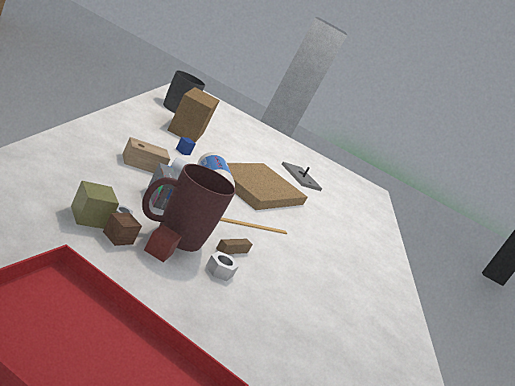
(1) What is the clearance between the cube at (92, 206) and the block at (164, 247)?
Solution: 57 mm
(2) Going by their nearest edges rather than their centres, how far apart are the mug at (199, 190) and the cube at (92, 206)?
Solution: 37 mm
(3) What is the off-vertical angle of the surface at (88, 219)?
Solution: 0°
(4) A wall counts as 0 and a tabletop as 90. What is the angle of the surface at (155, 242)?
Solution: 0°
